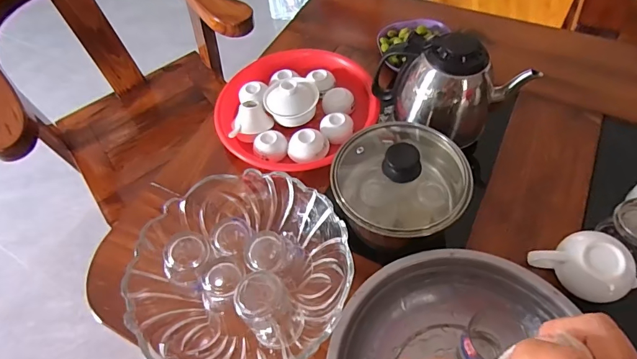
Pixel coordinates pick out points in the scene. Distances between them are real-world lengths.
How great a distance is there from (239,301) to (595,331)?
0.884 ft

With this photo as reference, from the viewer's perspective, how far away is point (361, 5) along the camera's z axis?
825 mm

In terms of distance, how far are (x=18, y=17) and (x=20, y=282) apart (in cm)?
145.4

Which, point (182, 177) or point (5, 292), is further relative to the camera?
point (5, 292)

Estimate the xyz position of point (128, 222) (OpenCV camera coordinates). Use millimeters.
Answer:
(-273, 62, 590)

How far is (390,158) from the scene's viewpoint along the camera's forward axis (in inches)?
18.05

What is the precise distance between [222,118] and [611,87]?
627mm

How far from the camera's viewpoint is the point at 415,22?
0.744 metres

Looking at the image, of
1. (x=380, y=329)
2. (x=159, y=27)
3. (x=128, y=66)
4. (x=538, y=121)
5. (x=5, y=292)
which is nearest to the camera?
(x=380, y=329)

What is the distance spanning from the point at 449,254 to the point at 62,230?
150.7cm

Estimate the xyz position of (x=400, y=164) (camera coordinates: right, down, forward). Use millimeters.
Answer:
(91, -16, 458)

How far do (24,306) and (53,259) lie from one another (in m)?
0.173

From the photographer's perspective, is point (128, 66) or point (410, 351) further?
point (128, 66)

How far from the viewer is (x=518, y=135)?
1.976 ft

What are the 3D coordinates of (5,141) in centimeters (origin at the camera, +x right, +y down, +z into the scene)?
(-61.9, -7.4, 81.1)

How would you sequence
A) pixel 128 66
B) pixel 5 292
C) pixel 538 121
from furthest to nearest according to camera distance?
pixel 5 292 > pixel 128 66 > pixel 538 121

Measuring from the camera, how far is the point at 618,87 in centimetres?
65.7

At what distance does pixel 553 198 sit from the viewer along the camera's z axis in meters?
0.548

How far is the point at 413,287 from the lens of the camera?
1.508 ft

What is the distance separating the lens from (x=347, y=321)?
41.6 centimetres

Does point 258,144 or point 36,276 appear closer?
point 258,144

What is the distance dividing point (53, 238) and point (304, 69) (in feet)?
4.185

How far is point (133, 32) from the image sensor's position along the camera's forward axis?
213.4cm
